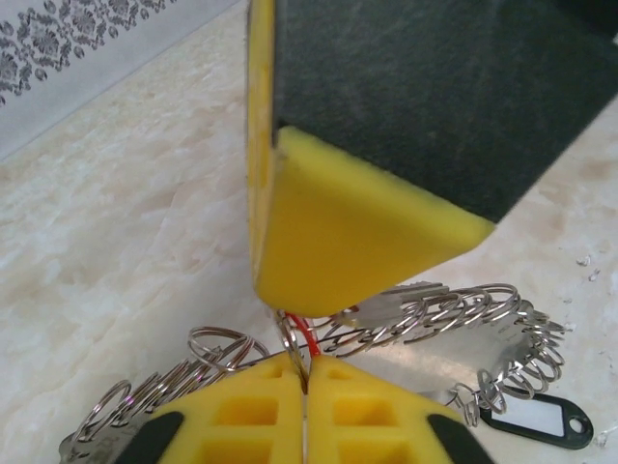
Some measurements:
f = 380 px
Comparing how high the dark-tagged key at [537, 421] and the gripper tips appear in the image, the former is lower.
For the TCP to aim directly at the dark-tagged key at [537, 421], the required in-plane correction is 10.8 cm to the right and 8.3 cm down.
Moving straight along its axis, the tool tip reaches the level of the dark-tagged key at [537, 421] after 5.0 cm.
